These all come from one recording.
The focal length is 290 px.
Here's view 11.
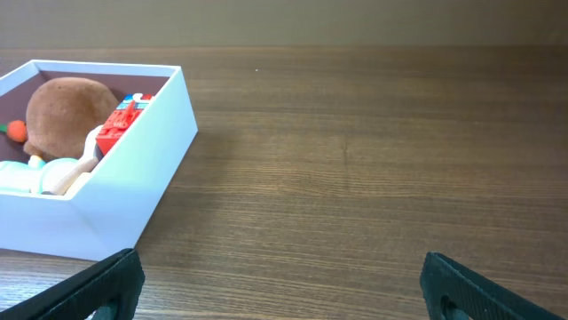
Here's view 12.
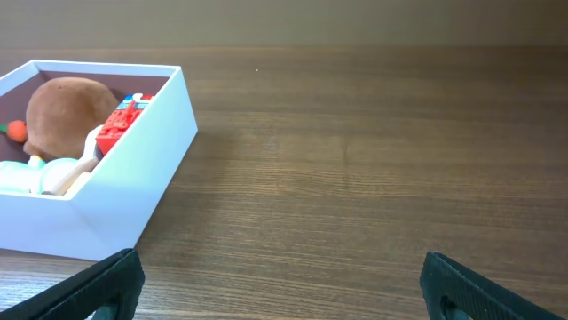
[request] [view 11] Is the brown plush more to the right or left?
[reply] left
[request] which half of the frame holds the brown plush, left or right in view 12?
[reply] left
